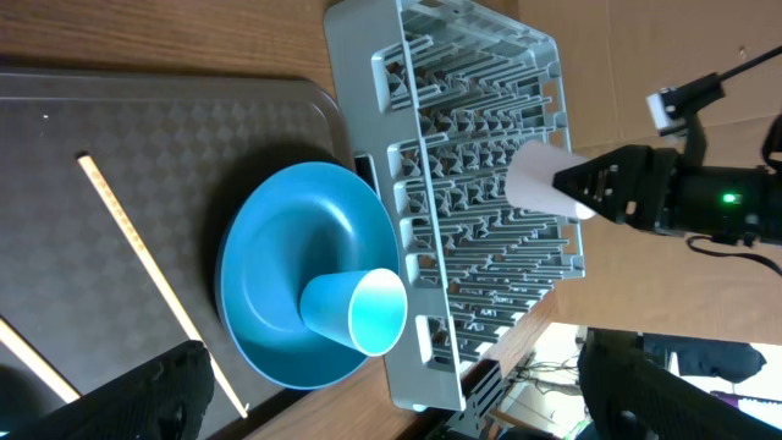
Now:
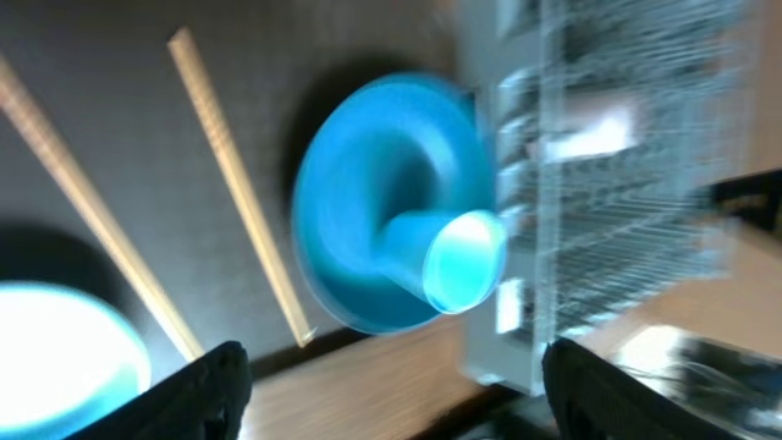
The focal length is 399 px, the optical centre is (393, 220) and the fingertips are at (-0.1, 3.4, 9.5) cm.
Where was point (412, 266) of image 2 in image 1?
[337, 319]
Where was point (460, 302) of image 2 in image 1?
[383, 344]
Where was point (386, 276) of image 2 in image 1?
[316, 332]
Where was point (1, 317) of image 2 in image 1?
out of view
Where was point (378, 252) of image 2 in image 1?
[303, 313]
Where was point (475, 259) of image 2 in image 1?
[391, 303]
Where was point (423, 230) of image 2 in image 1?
[342, 285]
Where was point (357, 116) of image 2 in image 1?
[268, 200]
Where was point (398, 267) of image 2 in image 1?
[324, 322]
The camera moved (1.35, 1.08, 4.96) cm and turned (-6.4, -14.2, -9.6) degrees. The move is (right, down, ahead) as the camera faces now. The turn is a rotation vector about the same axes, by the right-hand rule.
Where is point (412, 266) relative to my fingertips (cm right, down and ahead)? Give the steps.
In image 1: (337, 319)
Lens distortion: small
Without the rotation = (337, 319) rotated by (6.4, 14.2, 9.6) degrees = (425, 270)
Shift in x = 425 - 412 = 13 px
Pixels from centre = 425 - 393 = 32 px
Depth = (focal length · move right - pixels from centre · move ahead) / shift = (399 · 1.35 - 32 · 4.96) / 13 = (538.65 - 158.72) / 13 = 379.93 / 13 = 29.2 cm
Right of the camera = (x - centre x) · depth / focal length = (412 - 393) · 29.2 / 399 = 1.4 cm
Down from the camera = (y - centre y) · depth / focal length = (266 - 220) · 29.2 / 399 = 3.4 cm
From the fingertips = (right, down, depth) - fingertips = (1.4, 3.4, 29.2) - (-0.1, 3.4, 9.5) = (1.5, 0.0, 19.7) cm
Between the fingers? no
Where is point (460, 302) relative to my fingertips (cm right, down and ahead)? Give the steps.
In image 1: (383, 344)
Lens distortion: small
Without the rotation = (383, 344) rotated by (6.4, 14.2, 9.6) degrees = (465, 303)
Shift in x = 465 - 460 = 5 px, too small to triangulate
Depth ≈ 31.1 cm
Right of the camera = (x - centre x) · depth / focal length = (460 - 393) · 31.1 / 399 = 5.2 cm
Down from the camera = (y - centre y) · depth / focal length = (302 - 220) · 31.1 / 399 = 6.4 cm
From the fingertips = (right, down, depth) - fingertips = (5.2, 6.4, 31.1) - (-0.1, 3.4, 9.5) = (5.3, 3.0, 21.6) cm
Between the fingers? no
